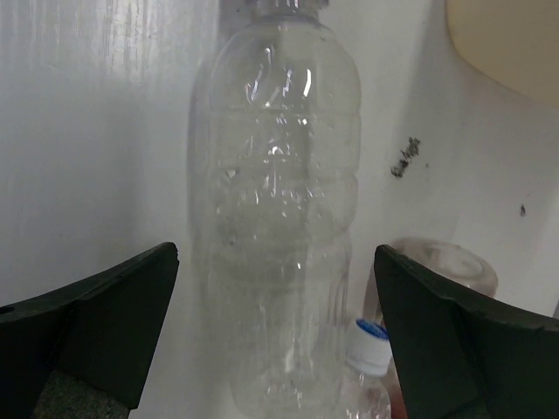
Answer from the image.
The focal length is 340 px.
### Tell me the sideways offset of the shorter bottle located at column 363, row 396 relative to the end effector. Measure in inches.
2.3 inches to the right

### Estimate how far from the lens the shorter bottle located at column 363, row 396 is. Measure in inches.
9.0 inches

